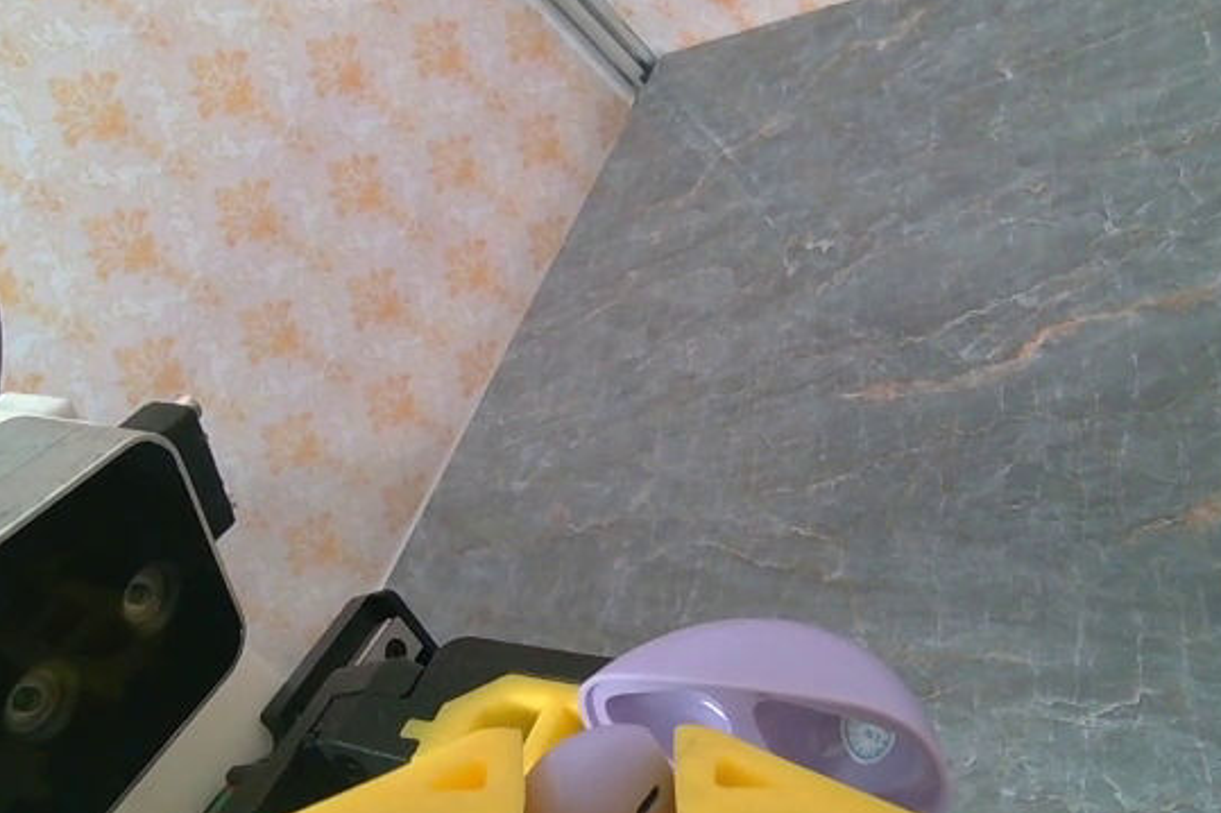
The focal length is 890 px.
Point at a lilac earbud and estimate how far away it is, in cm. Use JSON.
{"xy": [603, 786], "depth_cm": 8.6}
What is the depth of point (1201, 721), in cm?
30.3
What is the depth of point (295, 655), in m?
0.781
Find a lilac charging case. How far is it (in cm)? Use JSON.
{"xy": [800, 691], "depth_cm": 9.8}
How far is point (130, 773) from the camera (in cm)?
11.4
